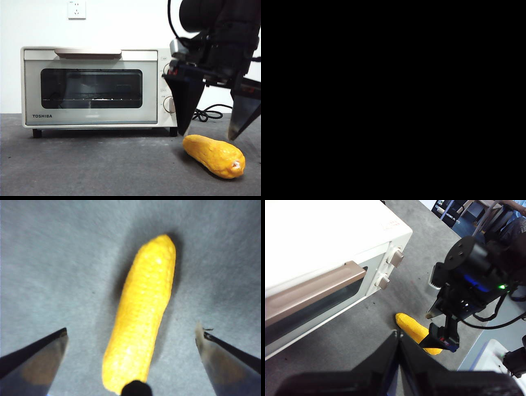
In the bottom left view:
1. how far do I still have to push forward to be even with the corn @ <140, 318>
The corn @ <140, 318> is 0.8 centimeters ahead.
